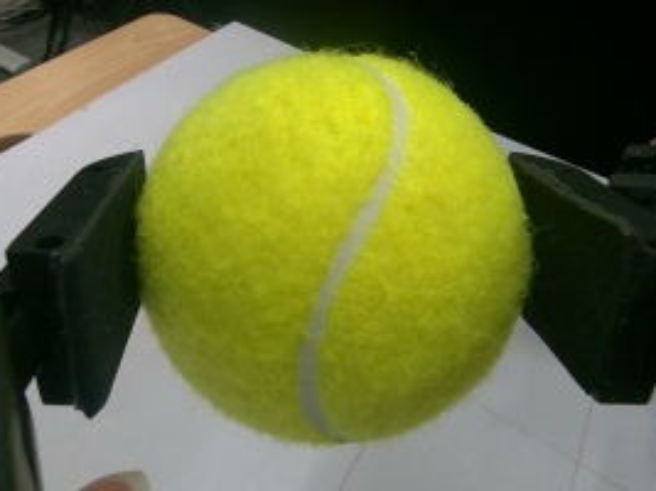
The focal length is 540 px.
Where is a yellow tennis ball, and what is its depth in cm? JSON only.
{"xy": [335, 251], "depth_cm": 7.8}
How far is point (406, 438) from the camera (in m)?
0.262
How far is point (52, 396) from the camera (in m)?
0.084
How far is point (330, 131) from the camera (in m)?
0.081
